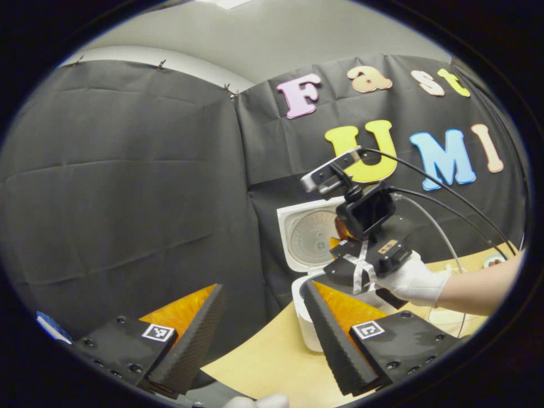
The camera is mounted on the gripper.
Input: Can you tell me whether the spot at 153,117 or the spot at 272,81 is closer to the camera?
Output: the spot at 153,117
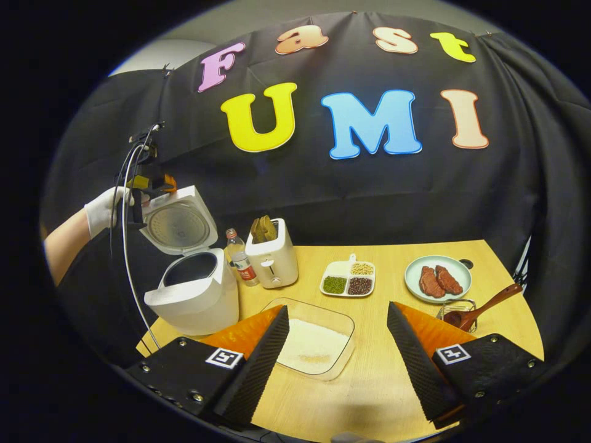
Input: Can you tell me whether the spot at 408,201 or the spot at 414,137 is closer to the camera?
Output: the spot at 414,137
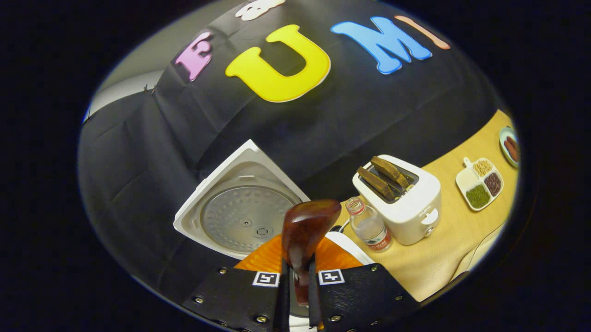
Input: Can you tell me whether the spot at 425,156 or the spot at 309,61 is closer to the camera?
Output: the spot at 309,61
